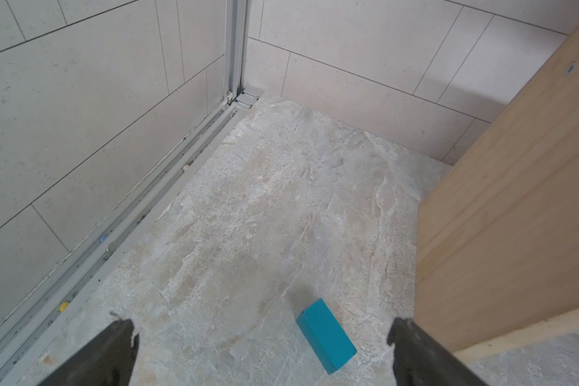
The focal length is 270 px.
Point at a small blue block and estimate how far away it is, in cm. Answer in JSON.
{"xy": [333, 348], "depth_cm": 23.1}
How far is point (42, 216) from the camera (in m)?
0.271
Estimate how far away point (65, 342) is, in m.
0.235
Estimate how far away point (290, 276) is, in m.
0.292
